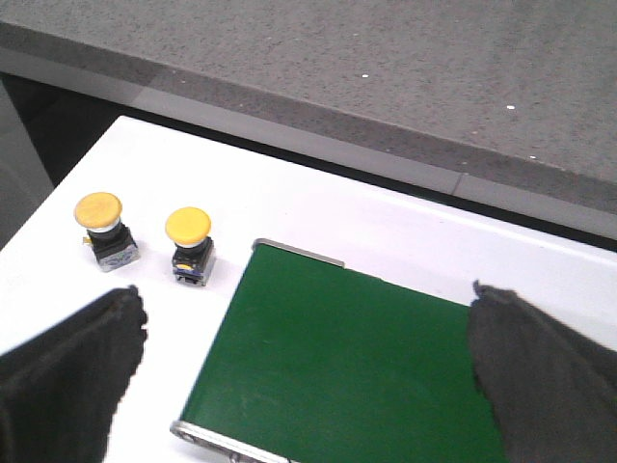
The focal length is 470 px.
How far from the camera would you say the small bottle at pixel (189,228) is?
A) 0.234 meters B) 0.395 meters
B)
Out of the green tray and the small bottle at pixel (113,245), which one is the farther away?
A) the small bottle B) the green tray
A)
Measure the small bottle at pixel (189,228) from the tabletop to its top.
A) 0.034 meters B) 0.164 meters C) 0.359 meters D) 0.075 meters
D)
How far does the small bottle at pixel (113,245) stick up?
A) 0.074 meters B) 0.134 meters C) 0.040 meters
A)
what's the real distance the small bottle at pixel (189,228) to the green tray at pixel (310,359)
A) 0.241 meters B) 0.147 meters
B)
